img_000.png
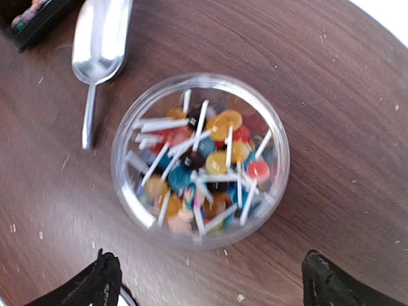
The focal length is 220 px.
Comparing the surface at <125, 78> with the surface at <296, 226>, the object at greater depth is the surface at <125, 78>.
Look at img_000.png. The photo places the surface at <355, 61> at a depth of 221 millimetres.
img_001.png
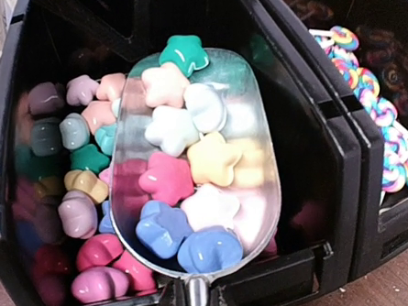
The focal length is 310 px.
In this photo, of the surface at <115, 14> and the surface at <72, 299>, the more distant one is the surface at <115, 14>.
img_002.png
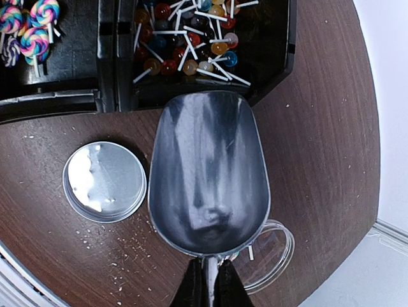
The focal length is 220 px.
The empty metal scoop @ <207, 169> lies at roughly 117 millimetres from the camera.
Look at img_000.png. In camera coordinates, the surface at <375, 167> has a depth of 192 millimetres.
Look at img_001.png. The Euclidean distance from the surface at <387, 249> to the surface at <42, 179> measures 152 millimetres.
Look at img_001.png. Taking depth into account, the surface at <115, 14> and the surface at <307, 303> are 208 millimetres apart.
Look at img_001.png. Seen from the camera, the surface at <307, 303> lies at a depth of 175 millimetres.
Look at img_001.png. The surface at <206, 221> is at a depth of 112 millimetres.
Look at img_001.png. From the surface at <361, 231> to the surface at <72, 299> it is 115 millimetres.
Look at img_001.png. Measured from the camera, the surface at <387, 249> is 119 millimetres away.
